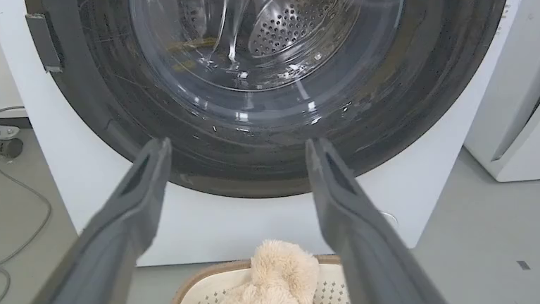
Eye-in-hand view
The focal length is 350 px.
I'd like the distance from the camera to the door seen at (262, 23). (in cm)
Somewhere near 42.6 cm.
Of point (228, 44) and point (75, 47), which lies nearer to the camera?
Point (75, 47).
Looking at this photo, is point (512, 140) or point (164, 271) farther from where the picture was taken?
I think point (512, 140).
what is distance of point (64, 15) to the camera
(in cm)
31.9 cm from the camera.
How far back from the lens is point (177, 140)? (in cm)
It's roughly 42.4 cm from the lens.
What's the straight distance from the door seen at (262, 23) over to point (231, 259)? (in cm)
I get 42.5 cm.
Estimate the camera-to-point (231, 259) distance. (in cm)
It's 64.1 cm away.
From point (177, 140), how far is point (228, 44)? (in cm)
14.1 cm or so.
